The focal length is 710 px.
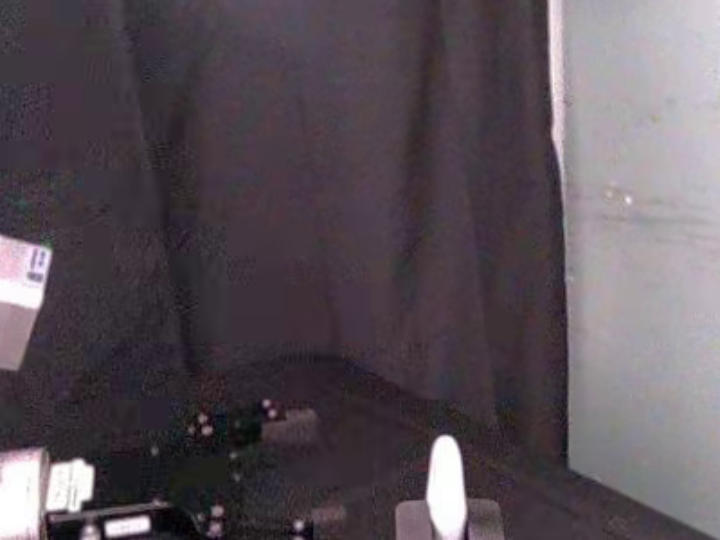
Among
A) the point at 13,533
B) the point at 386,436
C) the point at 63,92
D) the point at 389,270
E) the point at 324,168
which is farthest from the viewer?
the point at 389,270

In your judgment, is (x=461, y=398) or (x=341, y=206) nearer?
(x=341, y=206)

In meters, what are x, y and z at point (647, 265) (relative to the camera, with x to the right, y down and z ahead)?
(0.349, -0.005, 0.842)

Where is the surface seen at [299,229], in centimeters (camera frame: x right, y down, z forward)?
(-7.4, -5.1, 89.0)

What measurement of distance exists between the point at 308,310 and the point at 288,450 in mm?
279

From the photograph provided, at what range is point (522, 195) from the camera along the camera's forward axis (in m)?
0.903

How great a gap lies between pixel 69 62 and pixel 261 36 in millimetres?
207

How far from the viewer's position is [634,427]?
0.906 meters

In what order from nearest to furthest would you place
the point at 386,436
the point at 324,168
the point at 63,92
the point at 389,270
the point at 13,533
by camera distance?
1. the point at 13,533
2. the point at 386,436
3. the point at 63,92
4. the point at 324,168
5. the point at 389,270

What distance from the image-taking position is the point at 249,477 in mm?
628

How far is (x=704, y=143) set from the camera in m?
0.750

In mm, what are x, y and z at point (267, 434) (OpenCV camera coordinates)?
(-57, 102, 445)

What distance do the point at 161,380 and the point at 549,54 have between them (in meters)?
0.628

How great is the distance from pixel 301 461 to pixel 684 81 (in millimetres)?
570

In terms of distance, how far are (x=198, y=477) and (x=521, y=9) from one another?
69.8cm

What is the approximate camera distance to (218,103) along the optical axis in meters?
0.813

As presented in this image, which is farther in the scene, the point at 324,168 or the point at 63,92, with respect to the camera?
the point at 324,168

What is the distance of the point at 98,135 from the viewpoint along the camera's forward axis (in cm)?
76.6

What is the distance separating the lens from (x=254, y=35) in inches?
31.77

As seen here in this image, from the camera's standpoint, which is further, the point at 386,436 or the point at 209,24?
the point at 209,24

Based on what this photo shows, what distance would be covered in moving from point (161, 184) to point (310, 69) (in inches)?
8.63

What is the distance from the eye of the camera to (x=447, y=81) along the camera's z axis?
88.4cm

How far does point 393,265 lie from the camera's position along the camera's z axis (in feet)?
3.069
